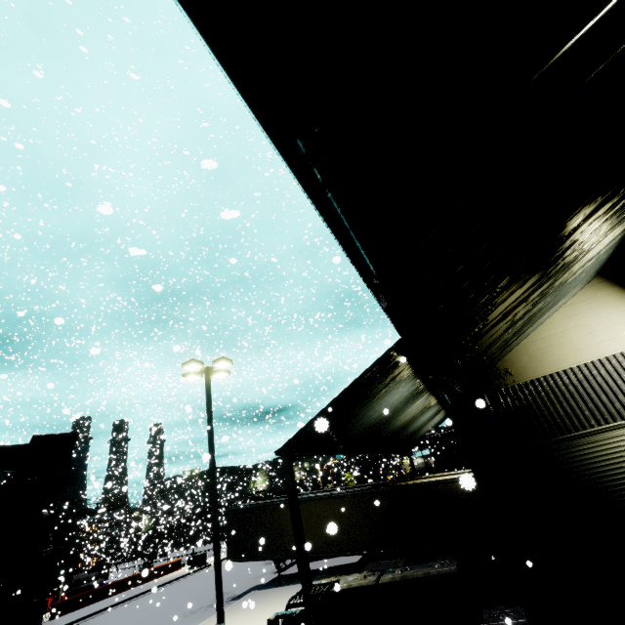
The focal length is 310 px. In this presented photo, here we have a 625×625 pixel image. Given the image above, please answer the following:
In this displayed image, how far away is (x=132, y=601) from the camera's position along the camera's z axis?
25.1 metres

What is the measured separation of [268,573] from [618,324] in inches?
1020

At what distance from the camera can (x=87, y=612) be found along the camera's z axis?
23.5 metres

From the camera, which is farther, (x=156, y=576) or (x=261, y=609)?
(x=156, y=576)

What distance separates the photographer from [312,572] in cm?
1820

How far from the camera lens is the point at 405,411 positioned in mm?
17719

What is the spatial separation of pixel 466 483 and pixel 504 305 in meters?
3.06

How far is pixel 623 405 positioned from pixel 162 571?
41.3m

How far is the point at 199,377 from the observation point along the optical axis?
14.7 m

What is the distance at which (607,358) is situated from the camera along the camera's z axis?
8109mm

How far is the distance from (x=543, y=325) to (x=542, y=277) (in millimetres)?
4432

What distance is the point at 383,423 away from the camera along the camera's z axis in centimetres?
1652

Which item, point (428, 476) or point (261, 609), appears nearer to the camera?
point (261, 609)

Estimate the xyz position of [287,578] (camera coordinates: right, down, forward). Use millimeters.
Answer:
(-1463, 15634, 18359)

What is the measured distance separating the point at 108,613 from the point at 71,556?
15.2m

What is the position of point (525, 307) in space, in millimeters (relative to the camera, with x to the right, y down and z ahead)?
(4340, -109, 6355)

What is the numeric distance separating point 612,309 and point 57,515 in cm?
1184

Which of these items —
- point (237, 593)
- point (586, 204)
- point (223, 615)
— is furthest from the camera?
point (237, 593)

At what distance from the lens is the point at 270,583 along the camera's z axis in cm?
1820

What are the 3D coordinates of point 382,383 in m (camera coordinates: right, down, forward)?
(2.69, 2.73, 12.04)

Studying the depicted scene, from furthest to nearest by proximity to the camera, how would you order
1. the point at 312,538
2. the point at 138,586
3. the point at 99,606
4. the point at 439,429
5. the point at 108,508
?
the point at 439,429, the point at 108,508, the point at 138,586, the point at 99,606, the point at 312,538

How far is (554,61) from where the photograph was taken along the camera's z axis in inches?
80.1
